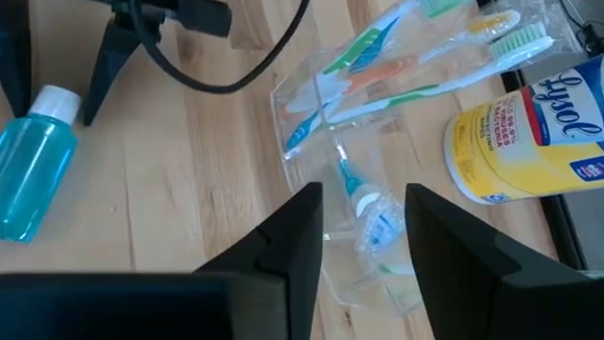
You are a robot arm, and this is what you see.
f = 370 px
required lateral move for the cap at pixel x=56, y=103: left
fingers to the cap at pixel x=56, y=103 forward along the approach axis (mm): 120
